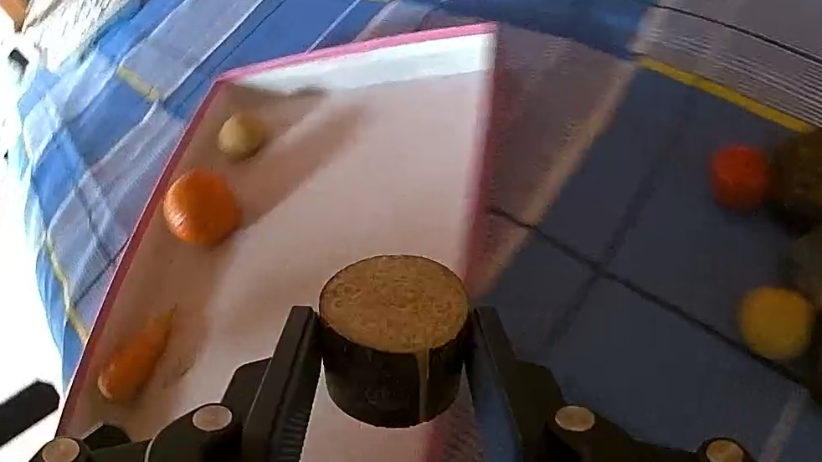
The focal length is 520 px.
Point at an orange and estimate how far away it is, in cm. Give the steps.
Location: (200, 204)
Edge pixels: (182, 174), (219, 243)
Size in the image = sqrt((219 - 182)**2 + (243 - 174)**2) = 78 px
Physical size ~ 4.1 cm
Distance = focal length * physical size / size in the image = 520 * 4.1 / 78 = 27.3 cm
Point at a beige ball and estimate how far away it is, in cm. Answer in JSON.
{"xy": [242, 136], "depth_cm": 29.1}
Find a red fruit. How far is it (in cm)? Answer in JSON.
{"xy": [739, 170], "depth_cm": 16.5}
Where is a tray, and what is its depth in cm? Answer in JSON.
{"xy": [372, 162], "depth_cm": 25.9}
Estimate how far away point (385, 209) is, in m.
0.238
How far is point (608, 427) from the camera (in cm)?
7.2
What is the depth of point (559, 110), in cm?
23.5
